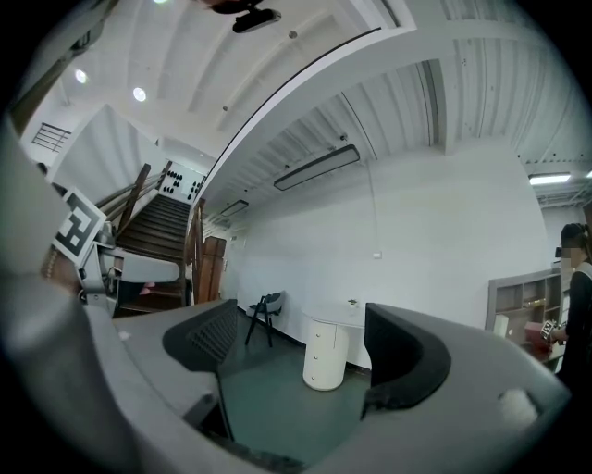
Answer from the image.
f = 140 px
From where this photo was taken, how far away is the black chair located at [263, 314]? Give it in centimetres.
165.2
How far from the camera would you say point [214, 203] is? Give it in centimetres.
334.9
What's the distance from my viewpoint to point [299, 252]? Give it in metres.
2.062
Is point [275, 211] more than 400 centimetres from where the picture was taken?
no
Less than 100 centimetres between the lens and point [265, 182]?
no
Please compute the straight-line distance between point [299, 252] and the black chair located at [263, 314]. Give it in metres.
1.005
